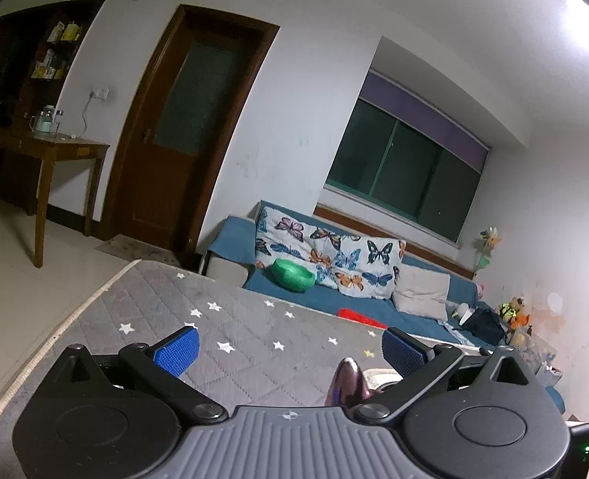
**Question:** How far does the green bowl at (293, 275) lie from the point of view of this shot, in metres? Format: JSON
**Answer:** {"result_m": 1.58}

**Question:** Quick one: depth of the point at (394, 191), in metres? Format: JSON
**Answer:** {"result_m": 2.97}

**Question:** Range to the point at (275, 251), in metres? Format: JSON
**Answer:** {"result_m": 1.86}

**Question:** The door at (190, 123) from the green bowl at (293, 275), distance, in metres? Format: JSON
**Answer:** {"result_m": 1.59}

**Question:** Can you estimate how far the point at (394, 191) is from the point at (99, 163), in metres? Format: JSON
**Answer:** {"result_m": 2.89}

